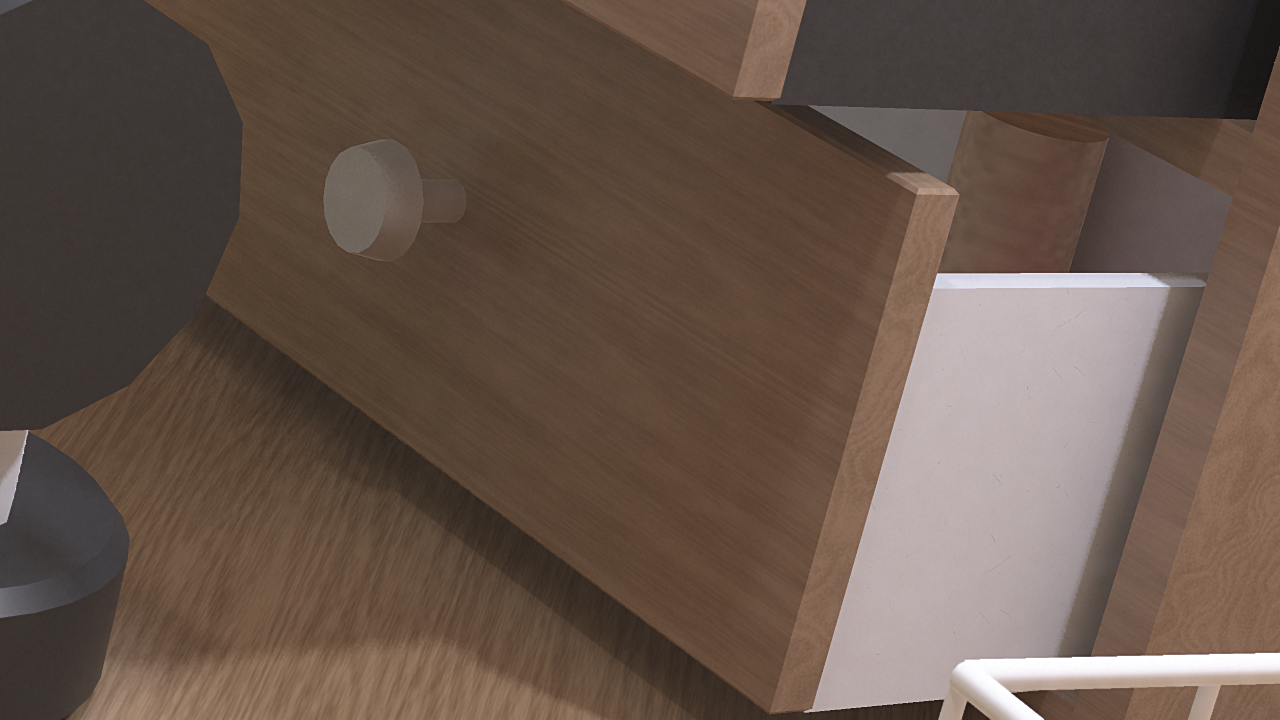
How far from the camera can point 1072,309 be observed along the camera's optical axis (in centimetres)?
86.6

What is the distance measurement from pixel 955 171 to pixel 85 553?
31.1cm

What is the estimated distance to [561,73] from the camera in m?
0.906

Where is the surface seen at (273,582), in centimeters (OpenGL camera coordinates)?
(-8.1, -4.9, -89.8)

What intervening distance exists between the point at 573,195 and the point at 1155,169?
19.3 cm

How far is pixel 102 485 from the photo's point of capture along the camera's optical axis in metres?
0.926

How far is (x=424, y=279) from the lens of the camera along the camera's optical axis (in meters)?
0.946

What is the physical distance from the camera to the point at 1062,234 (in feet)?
3.368

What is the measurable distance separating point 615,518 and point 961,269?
170mm

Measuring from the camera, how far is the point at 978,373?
2.808 feet

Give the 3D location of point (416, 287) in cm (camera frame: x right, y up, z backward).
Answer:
(-5.2, 1.7, -94.9)

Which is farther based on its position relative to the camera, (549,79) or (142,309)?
(549,79)

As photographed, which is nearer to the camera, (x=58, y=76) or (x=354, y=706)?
(x=58, y=76)

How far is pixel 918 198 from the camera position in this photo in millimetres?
820

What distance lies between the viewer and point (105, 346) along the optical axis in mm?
773

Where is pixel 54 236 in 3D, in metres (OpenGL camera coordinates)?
(-0.108, 0.023, -0.754)

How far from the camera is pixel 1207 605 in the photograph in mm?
896

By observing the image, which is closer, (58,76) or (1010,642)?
(58,76)

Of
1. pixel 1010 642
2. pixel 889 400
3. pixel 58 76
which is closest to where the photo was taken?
pixel 58 76

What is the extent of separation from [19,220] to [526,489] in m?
0.200

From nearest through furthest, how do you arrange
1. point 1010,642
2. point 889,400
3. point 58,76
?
point 58,76
point 889,400
point 1010,642

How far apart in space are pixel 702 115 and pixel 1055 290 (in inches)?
3.29

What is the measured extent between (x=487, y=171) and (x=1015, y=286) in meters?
0.138
